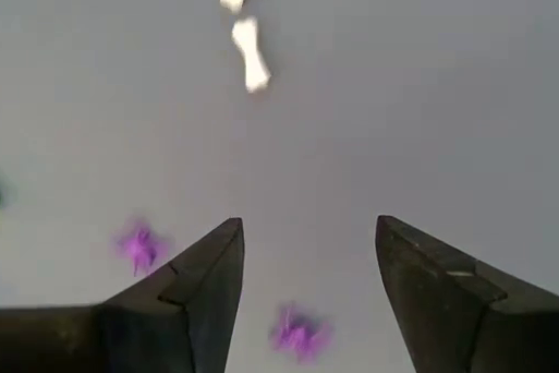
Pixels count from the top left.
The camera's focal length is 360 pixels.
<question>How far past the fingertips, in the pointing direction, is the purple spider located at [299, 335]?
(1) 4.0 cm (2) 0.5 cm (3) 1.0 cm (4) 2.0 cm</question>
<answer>(1) 4.0 cm</answer>
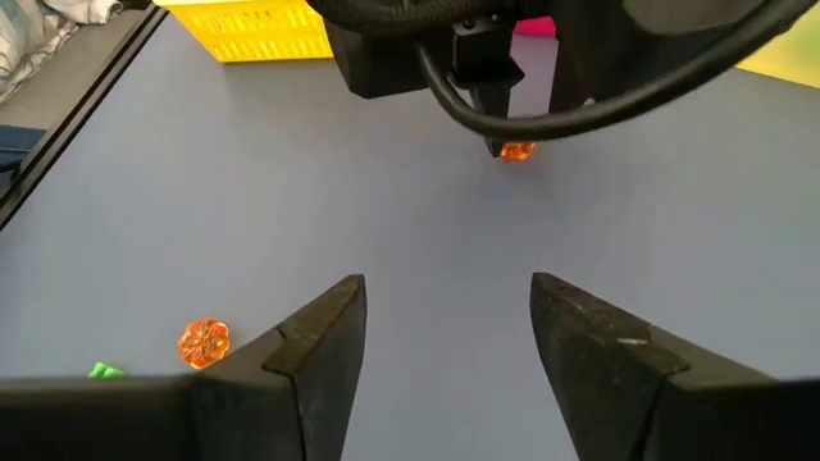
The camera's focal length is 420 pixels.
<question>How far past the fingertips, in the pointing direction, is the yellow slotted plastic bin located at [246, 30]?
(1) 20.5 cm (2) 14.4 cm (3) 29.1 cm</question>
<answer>(1) 20.5 cm</answer>
